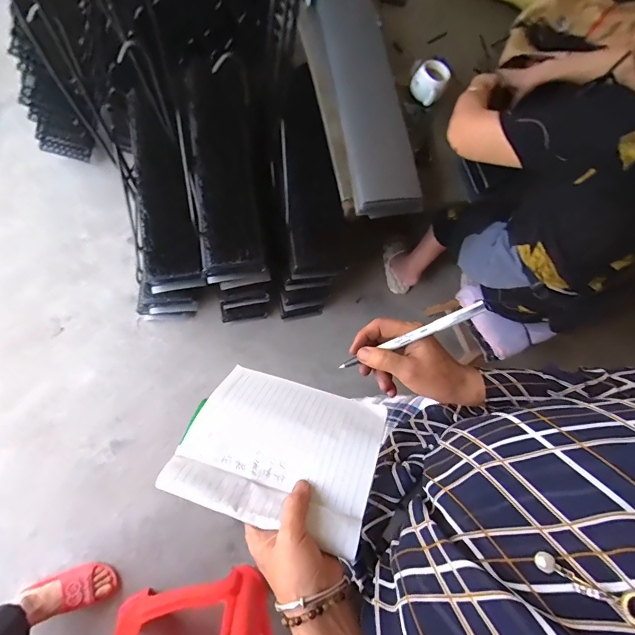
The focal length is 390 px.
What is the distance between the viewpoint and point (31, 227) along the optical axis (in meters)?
1.327

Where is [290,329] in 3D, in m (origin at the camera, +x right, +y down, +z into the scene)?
(-0.095, 0.042, 1.377)

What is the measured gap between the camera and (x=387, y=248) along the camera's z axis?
1.486 m

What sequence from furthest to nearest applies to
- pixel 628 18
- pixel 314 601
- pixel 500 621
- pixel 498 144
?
pixel 628 18, pixel 498 144, pixel 314 601, pixel 500 621

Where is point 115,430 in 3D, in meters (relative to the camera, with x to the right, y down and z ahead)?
(-0.614, 0.343, 1.186)

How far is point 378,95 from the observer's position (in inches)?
39.05

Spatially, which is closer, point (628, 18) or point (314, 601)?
point (314, 601)

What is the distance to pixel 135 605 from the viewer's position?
3.416 ft

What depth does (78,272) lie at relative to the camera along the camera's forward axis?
52.35 inches

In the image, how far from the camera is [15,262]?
1.280 m

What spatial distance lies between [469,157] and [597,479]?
819mm

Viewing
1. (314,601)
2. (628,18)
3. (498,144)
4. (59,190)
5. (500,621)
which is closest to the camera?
(500,621)

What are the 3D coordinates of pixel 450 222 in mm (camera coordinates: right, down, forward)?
(451, -320, 1319)

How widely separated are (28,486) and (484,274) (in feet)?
4.747

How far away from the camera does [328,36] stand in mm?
1040

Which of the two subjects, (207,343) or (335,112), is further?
(207,343)

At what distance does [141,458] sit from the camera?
1.155 metres

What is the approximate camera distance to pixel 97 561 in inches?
42.91

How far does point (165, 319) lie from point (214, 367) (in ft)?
0.780

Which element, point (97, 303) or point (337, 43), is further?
point (97, 303)

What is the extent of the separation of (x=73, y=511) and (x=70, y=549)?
98mm

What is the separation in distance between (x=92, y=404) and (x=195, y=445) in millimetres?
994

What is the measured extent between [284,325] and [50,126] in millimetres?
1034
